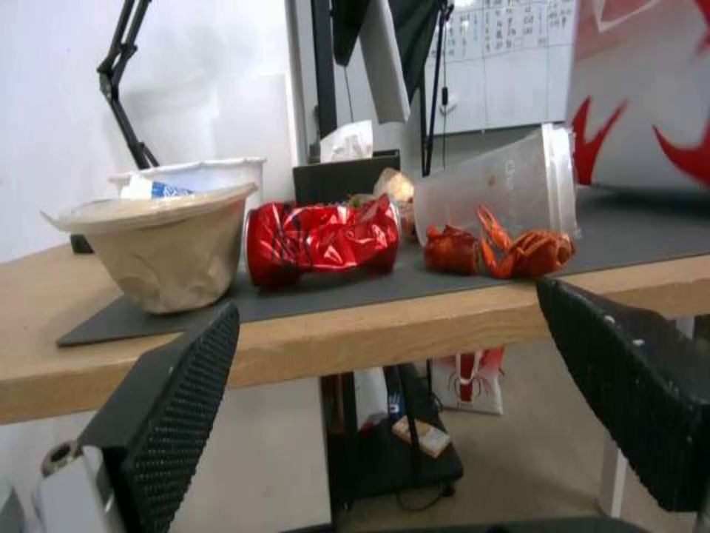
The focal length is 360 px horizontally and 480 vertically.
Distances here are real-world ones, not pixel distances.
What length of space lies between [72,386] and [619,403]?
28.0 centimetres

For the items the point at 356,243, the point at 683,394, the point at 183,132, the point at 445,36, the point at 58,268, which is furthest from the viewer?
the point at 445,36

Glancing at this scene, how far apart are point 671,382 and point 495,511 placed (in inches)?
47.88

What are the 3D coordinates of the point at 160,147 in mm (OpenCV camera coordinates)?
(-453, -221, 832)

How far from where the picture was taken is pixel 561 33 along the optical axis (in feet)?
8.546

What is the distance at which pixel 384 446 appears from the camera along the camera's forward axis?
1258 mm

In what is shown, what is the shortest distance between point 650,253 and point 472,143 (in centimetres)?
290.3

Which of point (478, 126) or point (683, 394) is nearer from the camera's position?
point (683, 394)

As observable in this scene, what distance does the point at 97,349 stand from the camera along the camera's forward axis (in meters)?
0.250

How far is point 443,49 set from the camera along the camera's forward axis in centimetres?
253.1

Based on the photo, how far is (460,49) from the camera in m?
2.555

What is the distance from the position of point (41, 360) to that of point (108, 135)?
0.731 m

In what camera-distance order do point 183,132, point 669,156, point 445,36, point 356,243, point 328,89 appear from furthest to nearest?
point 445,36 > point 328,89 > point 183,132 > point 669,156 > point 356,243

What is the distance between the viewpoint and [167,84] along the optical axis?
808mm

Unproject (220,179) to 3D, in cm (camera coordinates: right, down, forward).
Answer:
(-18.8, -9.8, 49.8)

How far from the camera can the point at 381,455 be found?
122.4 centimetres

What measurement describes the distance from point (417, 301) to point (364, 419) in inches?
40.21

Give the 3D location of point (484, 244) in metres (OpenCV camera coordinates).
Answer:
(0.109, -0.019, 0.308)

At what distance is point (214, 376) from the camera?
0.342 feet

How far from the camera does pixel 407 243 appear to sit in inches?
16.21

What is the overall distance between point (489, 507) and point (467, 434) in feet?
0.993

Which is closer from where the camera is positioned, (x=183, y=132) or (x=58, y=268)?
(x=58, y=268)

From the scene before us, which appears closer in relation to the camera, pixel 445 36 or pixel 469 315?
pixel 469 315
